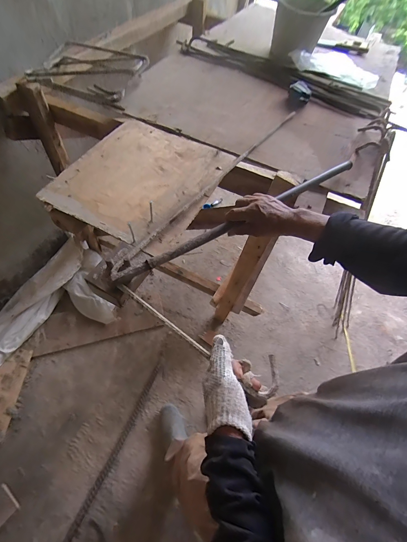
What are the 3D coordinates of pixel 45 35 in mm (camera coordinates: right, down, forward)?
(-539, -808, 881)

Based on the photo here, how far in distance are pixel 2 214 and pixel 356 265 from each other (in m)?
1.283

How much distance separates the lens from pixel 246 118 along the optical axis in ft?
2.625

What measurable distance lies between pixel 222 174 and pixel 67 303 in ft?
3.783

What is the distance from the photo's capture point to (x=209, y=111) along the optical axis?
0.801m

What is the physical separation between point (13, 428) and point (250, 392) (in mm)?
1242

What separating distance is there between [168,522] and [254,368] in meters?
0.704

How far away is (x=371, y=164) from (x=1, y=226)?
4.497ft

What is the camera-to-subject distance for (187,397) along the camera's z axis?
123.3 cm

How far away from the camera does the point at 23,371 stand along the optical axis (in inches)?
48.05

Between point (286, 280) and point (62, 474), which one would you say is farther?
point (286, 280)

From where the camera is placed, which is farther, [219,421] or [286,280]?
[286,280]

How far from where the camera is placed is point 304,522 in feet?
0.702

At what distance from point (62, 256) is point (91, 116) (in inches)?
30.77

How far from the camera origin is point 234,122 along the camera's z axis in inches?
31.07

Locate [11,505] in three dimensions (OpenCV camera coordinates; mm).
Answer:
(-740, 902, 1000)

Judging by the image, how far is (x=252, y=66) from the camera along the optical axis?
3.037 feet

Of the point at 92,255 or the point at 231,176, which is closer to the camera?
the point at 231,176

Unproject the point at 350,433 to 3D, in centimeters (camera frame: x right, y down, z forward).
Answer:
(14.6, 16.1, 25.2)

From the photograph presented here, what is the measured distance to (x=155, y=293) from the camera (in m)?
1.515

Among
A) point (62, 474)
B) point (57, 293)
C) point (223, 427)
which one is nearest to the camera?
point (223, 427)

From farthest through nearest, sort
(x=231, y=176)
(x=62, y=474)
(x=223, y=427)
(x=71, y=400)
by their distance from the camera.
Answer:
(x=71, y=400)
(x=62, y=474)
(x=231, y=176)
(x=223, y=427)

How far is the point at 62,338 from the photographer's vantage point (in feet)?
4.301
